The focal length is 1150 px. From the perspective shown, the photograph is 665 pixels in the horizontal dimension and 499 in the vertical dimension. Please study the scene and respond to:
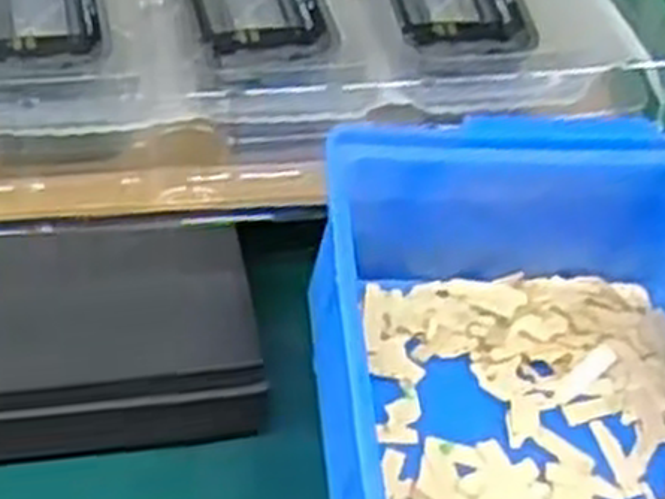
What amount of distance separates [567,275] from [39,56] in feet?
0.54

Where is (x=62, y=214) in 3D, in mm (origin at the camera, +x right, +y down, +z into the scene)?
(-70, -9, 292)

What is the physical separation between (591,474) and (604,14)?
0.12 metres

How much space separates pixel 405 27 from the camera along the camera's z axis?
1.055ft

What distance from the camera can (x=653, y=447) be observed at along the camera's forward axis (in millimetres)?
322

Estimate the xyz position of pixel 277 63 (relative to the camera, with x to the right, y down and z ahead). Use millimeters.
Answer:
(-15, -49, 305)

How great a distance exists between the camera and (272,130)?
29.8 centimetres

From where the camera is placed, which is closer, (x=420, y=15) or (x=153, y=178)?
(x=153, y=178)

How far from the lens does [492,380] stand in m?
0.32

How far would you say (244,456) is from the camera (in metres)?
0.30

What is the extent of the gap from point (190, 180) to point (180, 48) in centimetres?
3.6

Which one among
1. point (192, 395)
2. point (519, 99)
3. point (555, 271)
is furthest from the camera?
point (555, 271)

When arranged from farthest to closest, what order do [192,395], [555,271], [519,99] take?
1. [555,271]
2. [519,99]
3. [192,395]

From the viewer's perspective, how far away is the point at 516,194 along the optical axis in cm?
33.3

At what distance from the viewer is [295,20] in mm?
319

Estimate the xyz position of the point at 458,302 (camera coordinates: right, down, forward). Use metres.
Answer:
(0.035, 0.015, 0.335)

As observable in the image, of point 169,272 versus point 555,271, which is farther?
point 555,271

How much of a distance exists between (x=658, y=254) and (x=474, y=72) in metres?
0.09

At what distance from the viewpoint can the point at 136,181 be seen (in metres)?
0.29

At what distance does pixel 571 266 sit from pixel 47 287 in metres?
0.15

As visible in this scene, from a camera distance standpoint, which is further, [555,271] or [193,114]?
[555,271]

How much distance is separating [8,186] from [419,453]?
5.05 inches

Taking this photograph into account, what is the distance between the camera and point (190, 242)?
0.976 ft
